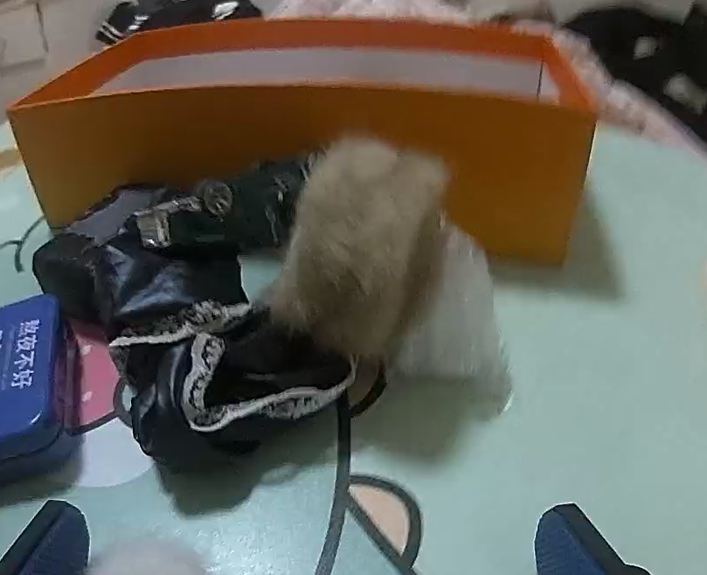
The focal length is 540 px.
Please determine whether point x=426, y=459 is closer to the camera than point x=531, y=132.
yes
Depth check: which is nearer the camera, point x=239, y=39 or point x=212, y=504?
point x=212, y=504
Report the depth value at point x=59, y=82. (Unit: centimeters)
22.6 cm
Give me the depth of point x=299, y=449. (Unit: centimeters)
14.3 cm
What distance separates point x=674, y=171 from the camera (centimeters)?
29.6 cm
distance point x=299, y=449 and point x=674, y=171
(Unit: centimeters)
29.4 cm
